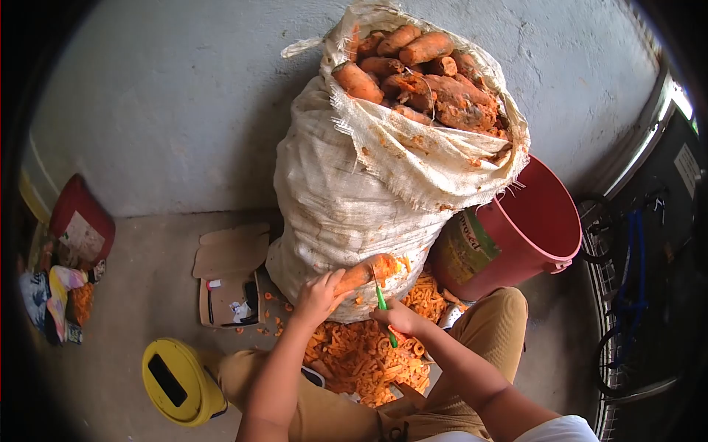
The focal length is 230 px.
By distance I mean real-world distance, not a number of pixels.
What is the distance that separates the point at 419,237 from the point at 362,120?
1.082ft

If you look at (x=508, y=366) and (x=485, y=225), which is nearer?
(x=508, y=366)

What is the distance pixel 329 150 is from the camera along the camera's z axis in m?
0.334

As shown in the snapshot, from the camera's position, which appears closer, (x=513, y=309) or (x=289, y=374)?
(x=289, y=374)

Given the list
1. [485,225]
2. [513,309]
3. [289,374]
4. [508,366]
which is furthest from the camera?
[485,225]

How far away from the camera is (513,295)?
16.23 inches

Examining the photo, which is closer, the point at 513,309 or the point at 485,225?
the point at 513,309

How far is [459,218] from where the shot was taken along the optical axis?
70.4cm

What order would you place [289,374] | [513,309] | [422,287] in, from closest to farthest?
[289,374], [513,309], [422,287]

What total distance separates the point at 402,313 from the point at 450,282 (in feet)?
1.774

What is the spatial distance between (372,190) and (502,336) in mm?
395

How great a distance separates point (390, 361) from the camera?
0.684 meters

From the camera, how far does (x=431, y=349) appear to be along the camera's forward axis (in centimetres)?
34.5

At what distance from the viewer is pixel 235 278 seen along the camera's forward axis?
78.0 centimetres

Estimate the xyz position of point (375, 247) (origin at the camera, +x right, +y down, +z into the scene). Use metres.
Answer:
(0.024, 0.040, 0.459)

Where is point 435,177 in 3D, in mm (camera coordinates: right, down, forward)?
(108, -76, 325)

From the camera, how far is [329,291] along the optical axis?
14.68 inches

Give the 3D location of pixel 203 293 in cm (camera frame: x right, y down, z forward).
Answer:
(-60.9, 25.0, 68.3)

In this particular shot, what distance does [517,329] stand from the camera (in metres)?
0.365

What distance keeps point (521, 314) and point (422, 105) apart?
457 millimetres

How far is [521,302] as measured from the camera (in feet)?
1.296

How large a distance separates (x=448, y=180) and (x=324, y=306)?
0.291 m

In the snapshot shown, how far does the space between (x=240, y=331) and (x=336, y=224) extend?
0.638 meters
